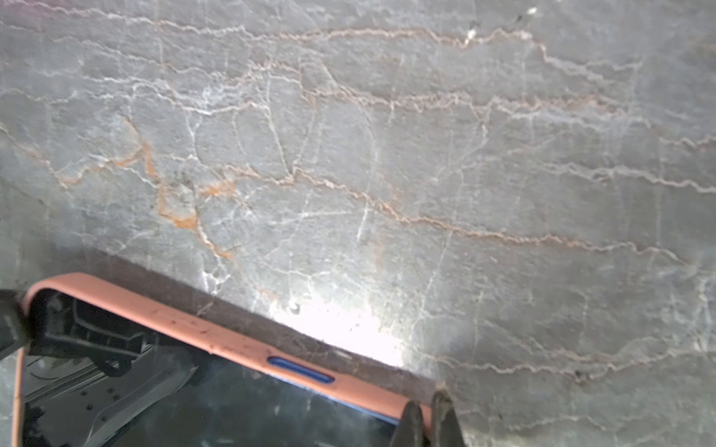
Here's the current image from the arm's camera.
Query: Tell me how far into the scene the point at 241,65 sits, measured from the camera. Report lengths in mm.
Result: Depth: 113 mm.
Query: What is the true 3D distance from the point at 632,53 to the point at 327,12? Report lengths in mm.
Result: That's roughly 80 mm.
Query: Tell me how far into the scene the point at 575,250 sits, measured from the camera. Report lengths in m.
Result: About 0.084 m from the camera.
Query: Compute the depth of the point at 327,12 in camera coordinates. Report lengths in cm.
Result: Estimated at 10.1 cm.
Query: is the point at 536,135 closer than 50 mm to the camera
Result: nope
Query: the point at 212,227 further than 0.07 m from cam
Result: yep
